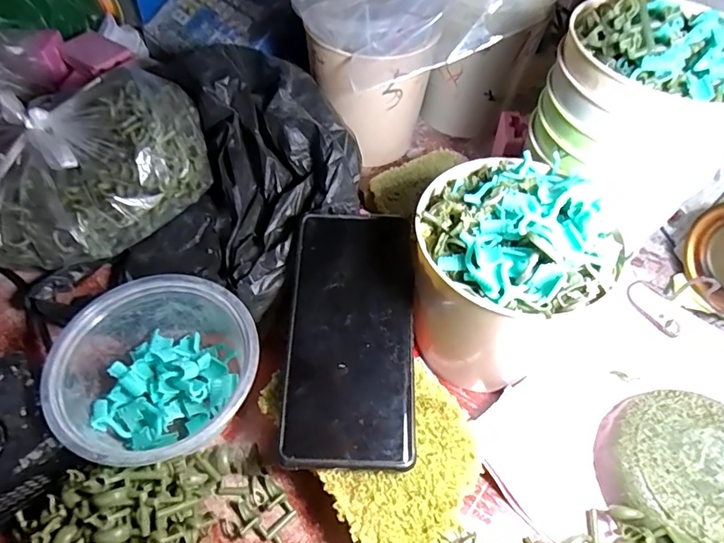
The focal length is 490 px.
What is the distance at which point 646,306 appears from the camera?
382mm

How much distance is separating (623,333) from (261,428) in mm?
272

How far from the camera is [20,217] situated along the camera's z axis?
346 millimetres

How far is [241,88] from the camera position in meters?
0.38

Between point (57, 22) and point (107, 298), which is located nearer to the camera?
point (107, 298)

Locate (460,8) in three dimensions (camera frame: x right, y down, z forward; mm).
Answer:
(78, -209, 388)

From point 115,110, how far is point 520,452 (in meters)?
0.36

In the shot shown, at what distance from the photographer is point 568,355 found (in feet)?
1.14

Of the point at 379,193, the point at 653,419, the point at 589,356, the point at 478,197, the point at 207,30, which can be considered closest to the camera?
the point at 478,197

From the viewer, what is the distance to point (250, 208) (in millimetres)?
375

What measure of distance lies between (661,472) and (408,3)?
33.8 cm

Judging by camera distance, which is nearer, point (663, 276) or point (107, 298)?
point (107, 298)

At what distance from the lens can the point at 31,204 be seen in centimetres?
34.9

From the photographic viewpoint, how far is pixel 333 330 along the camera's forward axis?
0.967 feet

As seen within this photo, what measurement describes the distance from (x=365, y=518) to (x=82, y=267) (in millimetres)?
274

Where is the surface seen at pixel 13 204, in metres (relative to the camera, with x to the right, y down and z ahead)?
(-0.247, -0.048, 0.347)

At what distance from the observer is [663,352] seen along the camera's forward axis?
0.36 meters

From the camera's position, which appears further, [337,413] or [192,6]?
[192,6]

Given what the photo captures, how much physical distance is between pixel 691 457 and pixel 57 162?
1.444 ft

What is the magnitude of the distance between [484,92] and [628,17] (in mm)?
203

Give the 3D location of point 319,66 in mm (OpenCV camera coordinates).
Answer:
(-35, -169, 404)

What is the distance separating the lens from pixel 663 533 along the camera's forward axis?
0.878ft

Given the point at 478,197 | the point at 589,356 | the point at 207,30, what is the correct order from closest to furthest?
the point at 478,197 → the point at 589,356 → the point at 207,30
